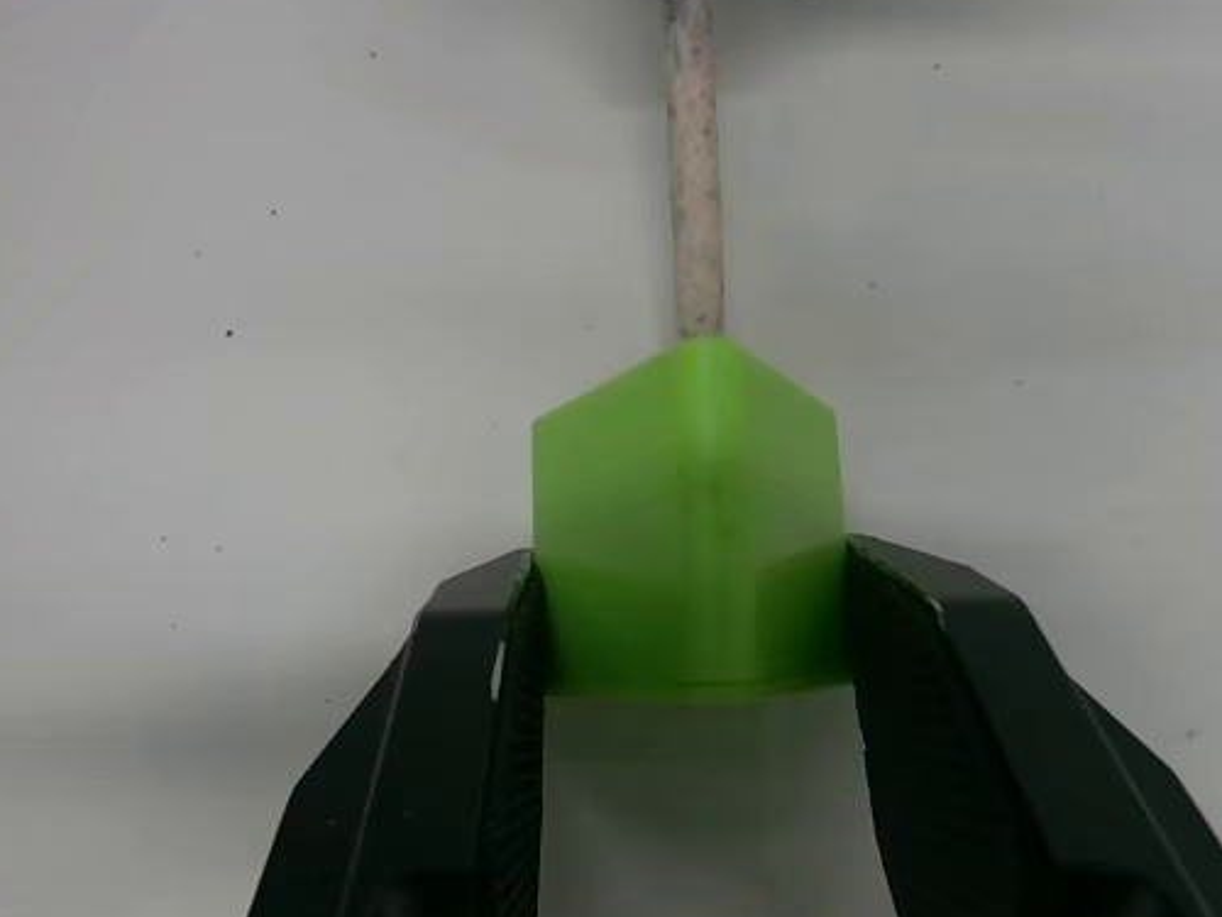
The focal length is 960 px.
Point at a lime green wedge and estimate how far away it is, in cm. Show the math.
Position in the image: (687, 482)
Edge pixels: (685, 343), (690, 700)
Size in the image = √((690 - 685)² + (700 - 343)²) = 357 px
True size ≈ 2.9 cm
Distance from the camera = focal length × true size / size in the image = 960 × 2.9 / 357 = 7.8 cm
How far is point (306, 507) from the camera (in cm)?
10.4
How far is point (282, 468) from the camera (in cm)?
10.5
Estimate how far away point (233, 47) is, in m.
0.12
